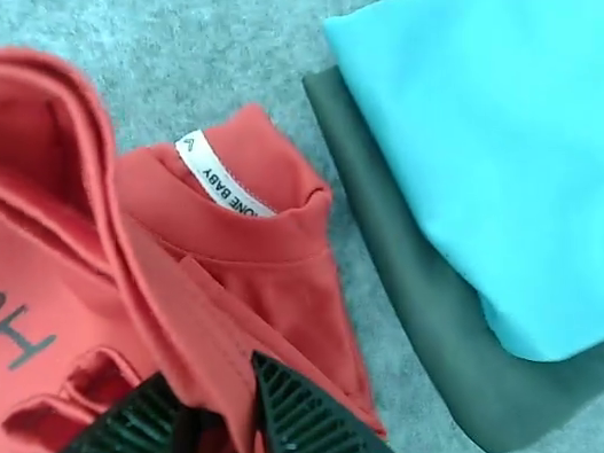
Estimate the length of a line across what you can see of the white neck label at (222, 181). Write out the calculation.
True size ≈ 3.5 cm
Endpoints: (182, 137), (252, 215)
Size in pixels = √((252 - 182)² + (215 - 137)²) = 105 px
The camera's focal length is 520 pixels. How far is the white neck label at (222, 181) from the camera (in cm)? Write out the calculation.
Distance from the camera = focal length × true size / size in pixels = 520 × 3.5 / 105 = 17.3 cm
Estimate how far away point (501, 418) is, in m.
0.190
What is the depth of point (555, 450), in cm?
21.9
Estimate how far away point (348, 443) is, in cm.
9.4
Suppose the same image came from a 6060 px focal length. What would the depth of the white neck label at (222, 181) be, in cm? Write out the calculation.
Distance from the camera = focal length × true size / size in pixels = 6060 × 3.5 / 105 = 202.0 cm
